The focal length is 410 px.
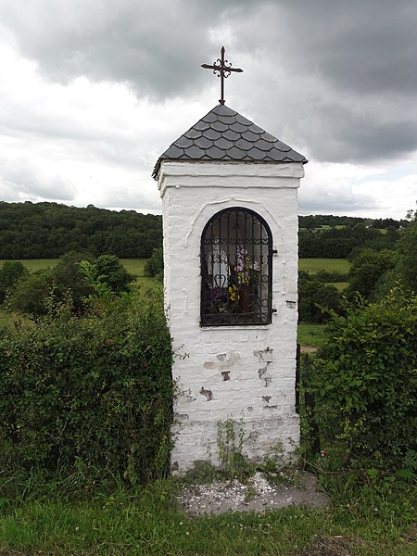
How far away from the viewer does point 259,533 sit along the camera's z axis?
348 cm

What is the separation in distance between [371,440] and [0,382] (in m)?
3.78

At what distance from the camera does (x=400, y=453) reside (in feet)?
13.7

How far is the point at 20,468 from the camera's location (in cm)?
404

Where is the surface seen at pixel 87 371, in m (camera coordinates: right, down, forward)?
(-1.20, 0.93, 4.04)

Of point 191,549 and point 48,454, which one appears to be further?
point 48,454

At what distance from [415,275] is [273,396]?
19.4m

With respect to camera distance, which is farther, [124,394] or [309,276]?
[309,276]

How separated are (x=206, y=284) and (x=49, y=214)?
2761 cm

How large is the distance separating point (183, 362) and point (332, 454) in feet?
6.37

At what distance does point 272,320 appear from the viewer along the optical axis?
4.48 metres

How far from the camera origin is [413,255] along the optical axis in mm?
21750

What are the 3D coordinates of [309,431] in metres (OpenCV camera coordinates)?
(1.15, 1.76, 4.64)

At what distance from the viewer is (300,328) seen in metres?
20.7

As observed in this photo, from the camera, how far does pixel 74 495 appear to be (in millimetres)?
3949

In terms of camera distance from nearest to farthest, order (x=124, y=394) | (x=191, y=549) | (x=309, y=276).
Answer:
(x=191, y=549), (x=124, y=394), (x=309, y=276)

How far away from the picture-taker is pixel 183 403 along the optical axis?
4387 mm

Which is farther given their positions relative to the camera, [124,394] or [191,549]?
[124,394]

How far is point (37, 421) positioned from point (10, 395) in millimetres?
366

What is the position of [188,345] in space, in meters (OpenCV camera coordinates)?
(-0.21, 0.72, 4.35)

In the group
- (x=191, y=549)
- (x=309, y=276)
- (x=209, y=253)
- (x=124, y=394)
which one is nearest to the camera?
(x=191, y=549)

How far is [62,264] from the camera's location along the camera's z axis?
22.6 m

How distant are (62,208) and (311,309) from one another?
67.2ft
